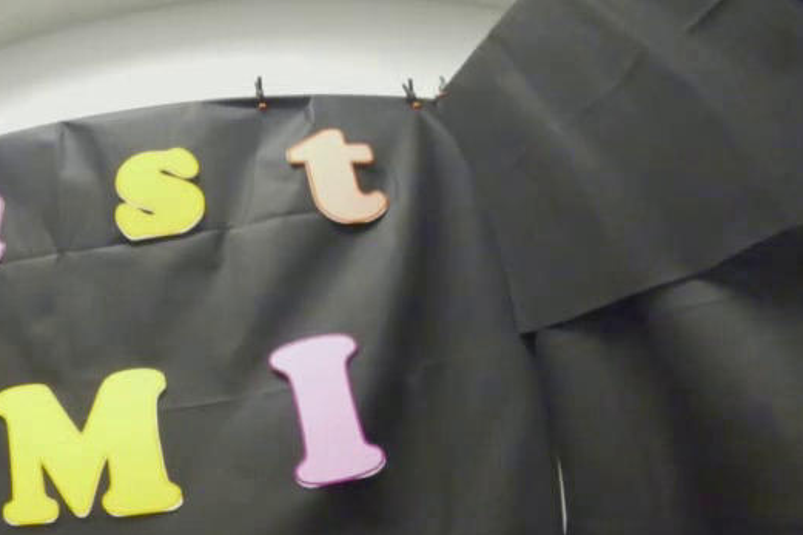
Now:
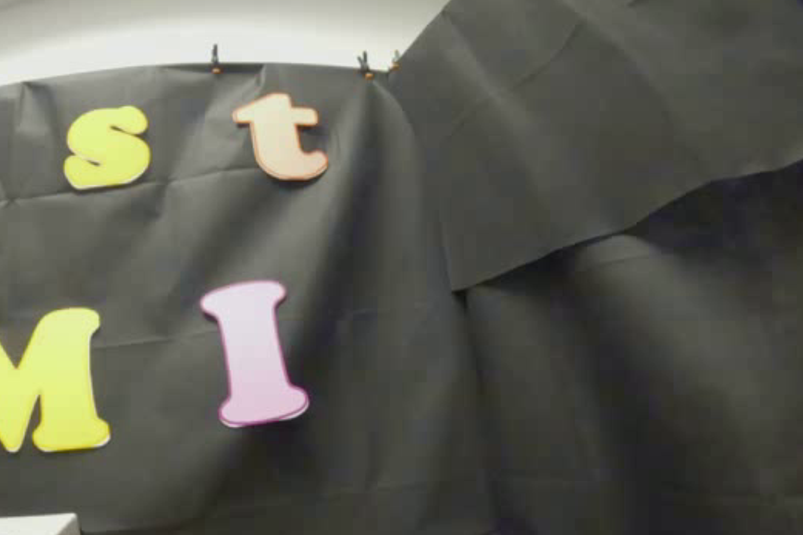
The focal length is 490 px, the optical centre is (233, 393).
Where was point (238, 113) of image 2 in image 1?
[291, 152]
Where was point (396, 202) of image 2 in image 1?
[459, 242]
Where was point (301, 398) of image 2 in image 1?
[377, 456]
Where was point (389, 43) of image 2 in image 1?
[435, 69]
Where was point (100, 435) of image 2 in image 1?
[173, 499]
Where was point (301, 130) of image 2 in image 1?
[357, 168]
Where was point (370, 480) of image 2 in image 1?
[446, 530]
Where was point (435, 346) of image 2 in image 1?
[506, 391]
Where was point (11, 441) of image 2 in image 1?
[80, 506]
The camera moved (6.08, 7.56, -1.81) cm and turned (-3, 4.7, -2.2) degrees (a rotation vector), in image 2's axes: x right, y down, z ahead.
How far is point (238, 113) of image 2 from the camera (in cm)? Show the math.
In image 1: (291, 152)
Lens distortion: too large to triangulate
Estimated depth ≈ 93.1 cm
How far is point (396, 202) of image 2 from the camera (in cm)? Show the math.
In image 1: (459, 242)
Lens distortion: too large to triangulate
Estimated depth ≈ 93.6 cm
